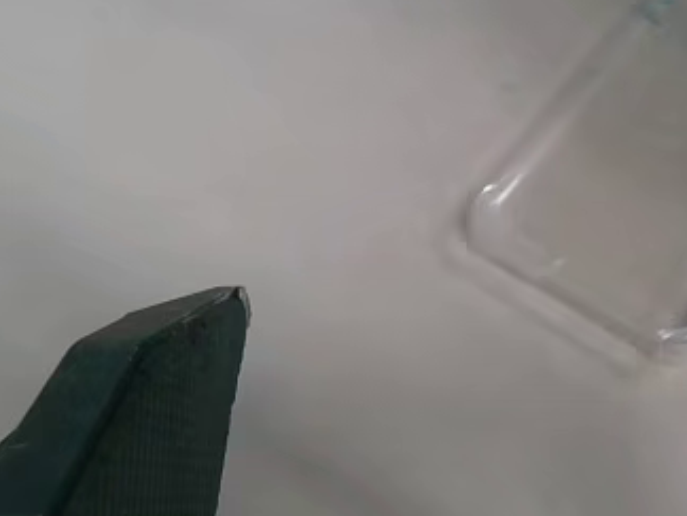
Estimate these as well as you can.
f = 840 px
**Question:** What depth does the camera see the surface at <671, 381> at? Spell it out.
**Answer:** sixteen centimetres

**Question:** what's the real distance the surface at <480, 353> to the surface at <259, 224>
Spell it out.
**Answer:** six centimetres

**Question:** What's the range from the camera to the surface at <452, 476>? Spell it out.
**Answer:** fifteen centimetres

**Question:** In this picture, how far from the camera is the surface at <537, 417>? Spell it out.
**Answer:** sixteen centimetres

